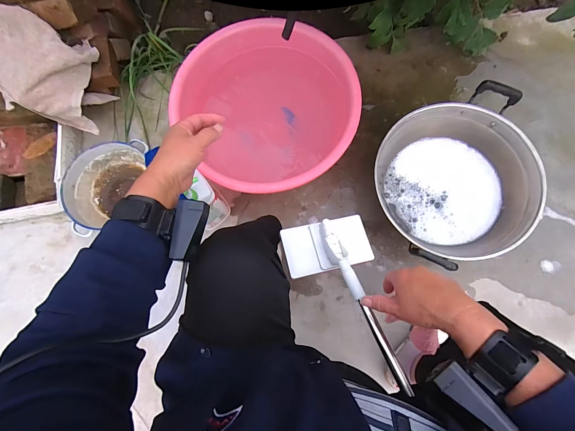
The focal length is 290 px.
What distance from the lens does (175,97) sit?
27.44 inches

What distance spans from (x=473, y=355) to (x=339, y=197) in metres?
0.54

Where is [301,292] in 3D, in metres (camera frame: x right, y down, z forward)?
(0.036, 0.198, 0.745)

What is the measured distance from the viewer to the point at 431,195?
735mm

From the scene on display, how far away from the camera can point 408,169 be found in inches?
29.52

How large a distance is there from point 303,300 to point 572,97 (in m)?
0.91

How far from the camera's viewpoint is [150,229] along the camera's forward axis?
1.041 feet

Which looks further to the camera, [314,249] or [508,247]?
[508,247]

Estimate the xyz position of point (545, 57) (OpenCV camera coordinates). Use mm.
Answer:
(714, -437, 805)

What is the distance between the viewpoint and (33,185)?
80.4 cm

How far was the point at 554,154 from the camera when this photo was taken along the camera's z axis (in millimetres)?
769

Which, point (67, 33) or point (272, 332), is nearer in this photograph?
point (272, 332)

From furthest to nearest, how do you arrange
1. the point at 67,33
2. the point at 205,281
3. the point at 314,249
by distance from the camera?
the point at 67,33
the point at 314,249
the point at 205,281

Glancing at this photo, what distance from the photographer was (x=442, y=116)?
2.313ft

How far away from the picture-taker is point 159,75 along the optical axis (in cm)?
88.4

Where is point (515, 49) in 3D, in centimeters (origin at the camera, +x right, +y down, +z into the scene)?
(63.1, -46.0, 80.6)

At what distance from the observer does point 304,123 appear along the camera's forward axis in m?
0.80

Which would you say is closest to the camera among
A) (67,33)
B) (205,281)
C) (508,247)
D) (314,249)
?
(205,281)

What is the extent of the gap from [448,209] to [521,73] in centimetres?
46.2

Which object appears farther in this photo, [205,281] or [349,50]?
[349,50]

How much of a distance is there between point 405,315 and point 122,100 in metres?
0.88

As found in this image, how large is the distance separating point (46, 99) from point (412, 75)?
945mm

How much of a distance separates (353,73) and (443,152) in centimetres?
31.1
